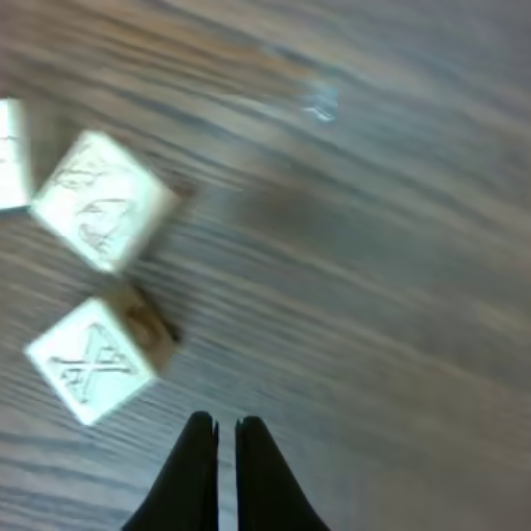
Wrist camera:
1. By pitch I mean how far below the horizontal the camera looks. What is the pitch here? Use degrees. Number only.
81
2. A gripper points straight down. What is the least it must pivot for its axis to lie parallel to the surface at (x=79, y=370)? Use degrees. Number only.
89
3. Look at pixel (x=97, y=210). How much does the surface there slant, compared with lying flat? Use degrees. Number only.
2
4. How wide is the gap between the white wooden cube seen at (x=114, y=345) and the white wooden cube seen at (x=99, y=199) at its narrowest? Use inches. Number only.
0.3
